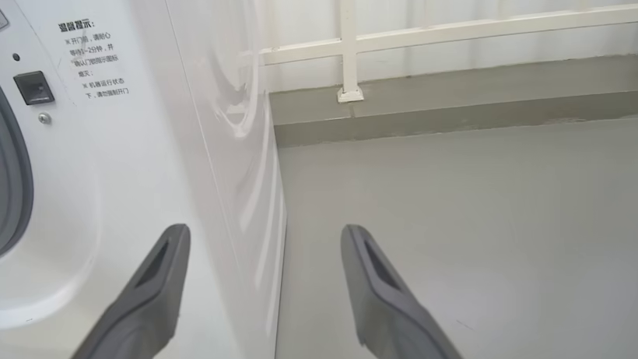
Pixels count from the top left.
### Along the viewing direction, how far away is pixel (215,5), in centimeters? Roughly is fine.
35 cm

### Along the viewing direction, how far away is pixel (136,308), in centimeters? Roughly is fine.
7 cm

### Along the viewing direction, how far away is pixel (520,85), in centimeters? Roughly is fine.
113 cm

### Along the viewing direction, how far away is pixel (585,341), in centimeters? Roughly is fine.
55 cm

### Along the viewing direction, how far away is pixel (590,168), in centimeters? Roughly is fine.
90 cm

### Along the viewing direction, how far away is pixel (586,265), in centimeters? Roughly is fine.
67 cm

